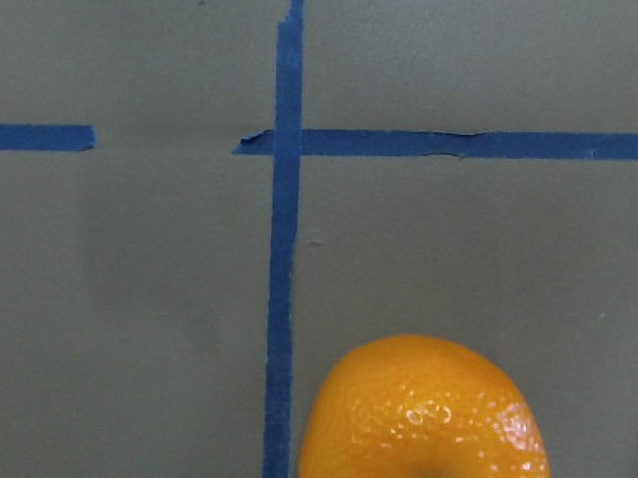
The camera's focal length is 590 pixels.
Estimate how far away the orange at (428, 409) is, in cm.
17.6
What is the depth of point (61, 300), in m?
0.217
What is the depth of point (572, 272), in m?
0.212
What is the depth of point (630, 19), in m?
0.217
